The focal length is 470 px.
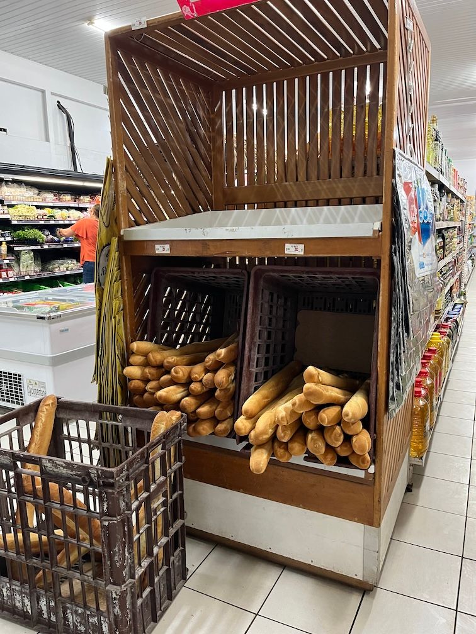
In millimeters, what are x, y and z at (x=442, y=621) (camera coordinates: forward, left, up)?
(1686, -732, -1090)

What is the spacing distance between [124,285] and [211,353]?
1.71 ft

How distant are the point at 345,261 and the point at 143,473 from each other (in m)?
1.47

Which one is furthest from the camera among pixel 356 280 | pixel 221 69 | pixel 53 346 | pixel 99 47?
pixel 99 47

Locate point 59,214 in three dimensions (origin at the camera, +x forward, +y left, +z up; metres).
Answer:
(6.93, 2.62, 1.51)

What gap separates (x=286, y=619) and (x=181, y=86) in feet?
7.93

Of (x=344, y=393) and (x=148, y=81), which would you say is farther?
(x=148, y=81)

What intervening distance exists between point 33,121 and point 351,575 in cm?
801

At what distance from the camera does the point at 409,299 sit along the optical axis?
1735mm

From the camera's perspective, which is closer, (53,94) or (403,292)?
(403,292)

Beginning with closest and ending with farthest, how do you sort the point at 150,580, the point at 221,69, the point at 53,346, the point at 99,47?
1. the point at 150,580
2. the point at 221,69
3. the point at 53,346
4. the point at 99,47

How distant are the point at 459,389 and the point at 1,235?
563 cm

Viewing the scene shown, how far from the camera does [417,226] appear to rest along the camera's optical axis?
72.5 inches

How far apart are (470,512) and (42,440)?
81.9 inches

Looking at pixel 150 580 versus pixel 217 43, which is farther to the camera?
pixel 217 43

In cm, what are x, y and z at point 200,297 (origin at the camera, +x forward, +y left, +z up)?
(255, 20, 11)

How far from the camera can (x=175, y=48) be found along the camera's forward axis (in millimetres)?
2102

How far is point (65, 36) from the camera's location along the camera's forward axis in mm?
6742

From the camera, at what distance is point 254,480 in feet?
6.48

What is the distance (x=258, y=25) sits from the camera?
186 cm

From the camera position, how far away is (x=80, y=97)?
331 inches

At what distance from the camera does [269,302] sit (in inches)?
81.4

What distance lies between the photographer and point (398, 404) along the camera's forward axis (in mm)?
1775
